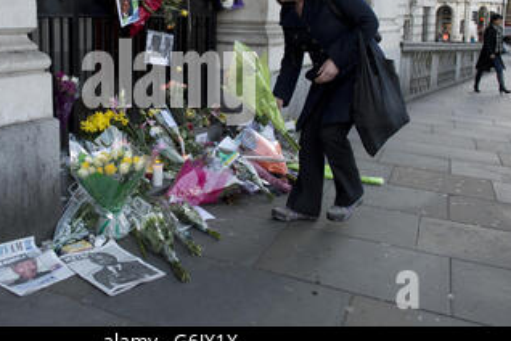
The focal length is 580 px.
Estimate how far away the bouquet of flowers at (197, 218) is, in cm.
414.5
